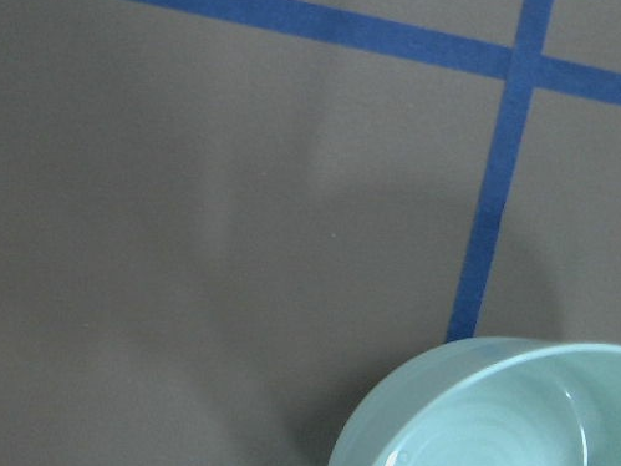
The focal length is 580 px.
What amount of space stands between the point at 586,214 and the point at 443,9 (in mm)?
83

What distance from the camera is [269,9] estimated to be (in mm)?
169

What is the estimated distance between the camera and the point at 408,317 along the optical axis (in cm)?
19.4

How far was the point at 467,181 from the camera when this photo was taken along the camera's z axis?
0.188 meters

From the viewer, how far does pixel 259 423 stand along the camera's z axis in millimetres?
192

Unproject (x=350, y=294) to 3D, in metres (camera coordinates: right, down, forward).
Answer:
(0.013, 0.020, 0.189)

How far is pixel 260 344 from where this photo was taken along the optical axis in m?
0.187

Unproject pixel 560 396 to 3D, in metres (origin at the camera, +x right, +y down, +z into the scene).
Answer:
(0.083, 0.055, 0.195)

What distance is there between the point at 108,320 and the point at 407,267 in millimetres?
97

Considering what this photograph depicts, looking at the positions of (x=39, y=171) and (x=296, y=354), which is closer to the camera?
(x=39, y=171)

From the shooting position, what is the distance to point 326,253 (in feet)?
0.608

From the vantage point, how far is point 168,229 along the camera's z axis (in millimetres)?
176

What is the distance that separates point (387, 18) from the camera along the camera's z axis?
0.175 meters

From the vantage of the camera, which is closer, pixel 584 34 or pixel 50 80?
pixel 50 80

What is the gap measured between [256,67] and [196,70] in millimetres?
18

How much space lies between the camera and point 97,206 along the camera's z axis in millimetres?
171

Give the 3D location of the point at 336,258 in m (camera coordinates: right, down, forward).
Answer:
(0.008, 0.008, 0.186)

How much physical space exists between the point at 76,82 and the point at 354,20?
0.083 meters

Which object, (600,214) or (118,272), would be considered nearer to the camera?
(118,272)

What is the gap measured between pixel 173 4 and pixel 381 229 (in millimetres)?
92

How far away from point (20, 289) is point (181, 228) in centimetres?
5.2
